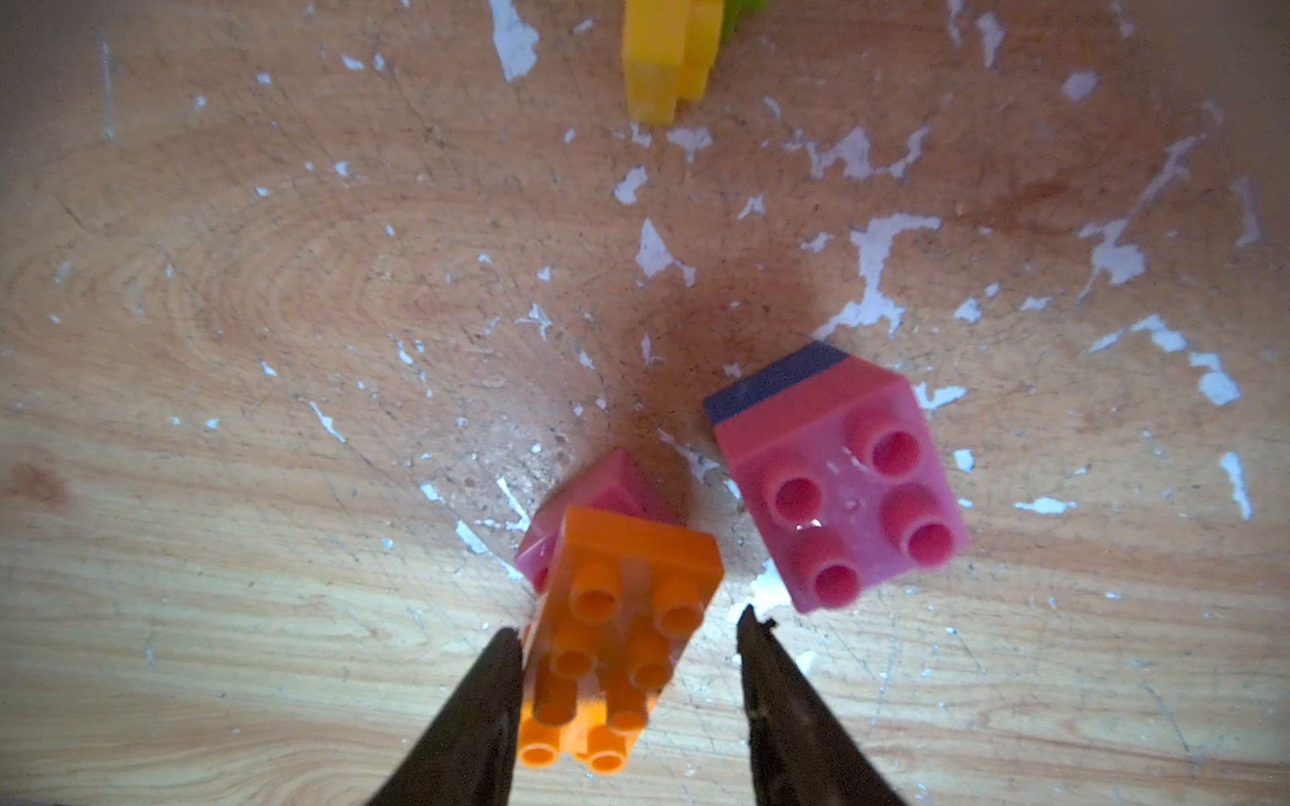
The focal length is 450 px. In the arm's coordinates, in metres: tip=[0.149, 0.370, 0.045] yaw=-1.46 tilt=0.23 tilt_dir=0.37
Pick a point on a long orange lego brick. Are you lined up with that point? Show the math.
Long orange lego brick: pixel (613, 629)
Spot straight below the gripper: (635, 651)
Gap right in the picture ≈ -0.004 m
Gap up in the picture ≈ 0.011 m
Picture right, in the arm's axes = (cos(yaw), sin(yaw)) = (cos(-1.46), sin(-1.46)) = (0.111, -0.994)
Picture up, in the arm's axes = (-sin(yaw), cos(yaw)) = (0.994, 0.111)
Move = gap right · picture right + gap up · picture up = -0.004 · (0.111, -0.994) + 0.011 · (0.994, 0.111) = (0.010, 0.005) m
Goal = tip + move = (0.149, 0.370) + (0.010, 0.005) = (0.159, 0.375) m
Distance to move = √(0.010² + 0.005²) = 0.011 m
Lined up (within 0.02 m)? 0.011 < 0.02, so yes
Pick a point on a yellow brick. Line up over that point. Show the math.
Yellow brick: pixel (666, 62)
Spot straight below the gripper: (635, 651)
Gap right in the picture ≈ 0.004 m
Gap up in the picture ≈ 0.101 m
Picture right, in the arm's axes = (cos(yaw), sin(yaw)) = (cos(-1.46), sin(-1.46)) = (0.111, -0.994)
Picture up, in the arm's axes = (-sin(yaw), cos(yaw)) = (0.994, 0.111)
Move = gap right · picture right + gap up · picture up = 0.004 · (0.111, -0.994) + 0.101 · (0.994, 0.111) = (0.101, 0.007) m
Goal = tip + move = (0.149, 0.370) + (0.101, 0.007) = (0.250, 0.377) m
Distance to move = √(0.101² + 0.007²) = 0.101 m
Lined up to begin with (within 0.02 m)? 0.101 ≥ 0.02, so no
